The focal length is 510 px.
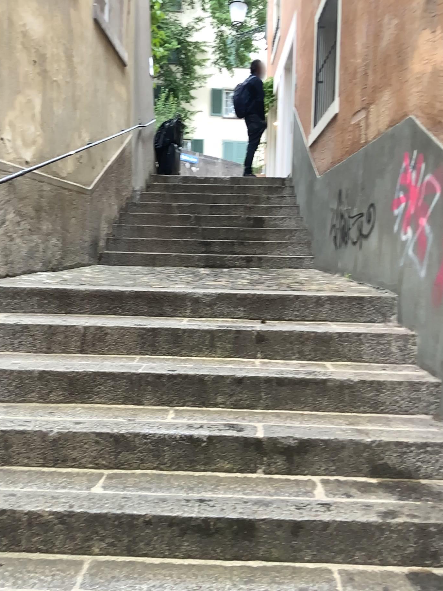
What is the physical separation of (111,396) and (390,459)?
3.96 feet

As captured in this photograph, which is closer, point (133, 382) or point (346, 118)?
point (133, 382)

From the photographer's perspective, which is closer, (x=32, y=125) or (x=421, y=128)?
(x=421, y=128)

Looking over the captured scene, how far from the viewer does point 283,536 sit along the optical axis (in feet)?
5.72

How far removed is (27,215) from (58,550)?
2.62 meters

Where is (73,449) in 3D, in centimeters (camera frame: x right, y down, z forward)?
(-59, 61, 204)

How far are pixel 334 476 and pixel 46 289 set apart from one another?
6.41 ft

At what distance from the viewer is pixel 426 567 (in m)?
1.71

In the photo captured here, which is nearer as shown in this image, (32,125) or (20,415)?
(20,415)

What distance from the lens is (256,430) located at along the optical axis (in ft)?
6.77

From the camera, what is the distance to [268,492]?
73.9 inches

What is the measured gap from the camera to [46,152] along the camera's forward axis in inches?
161

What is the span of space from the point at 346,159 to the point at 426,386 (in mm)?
2220

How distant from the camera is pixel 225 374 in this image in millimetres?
2374

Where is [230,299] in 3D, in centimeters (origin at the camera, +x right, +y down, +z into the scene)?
(5, 2, 297)

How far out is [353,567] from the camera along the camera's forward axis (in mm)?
1704

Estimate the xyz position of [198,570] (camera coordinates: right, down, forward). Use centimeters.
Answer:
(-7, 90, 169)

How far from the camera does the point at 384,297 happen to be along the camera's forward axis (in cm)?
293

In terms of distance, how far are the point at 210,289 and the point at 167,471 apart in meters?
1.37

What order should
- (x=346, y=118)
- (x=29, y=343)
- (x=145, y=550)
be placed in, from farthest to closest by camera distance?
(x=346, y=118)
(x=29, y=343)
(x=145, y=550)

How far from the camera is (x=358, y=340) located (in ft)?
8.71

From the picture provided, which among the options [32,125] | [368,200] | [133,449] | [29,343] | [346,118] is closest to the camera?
[133,449]

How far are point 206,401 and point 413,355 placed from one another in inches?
41.5
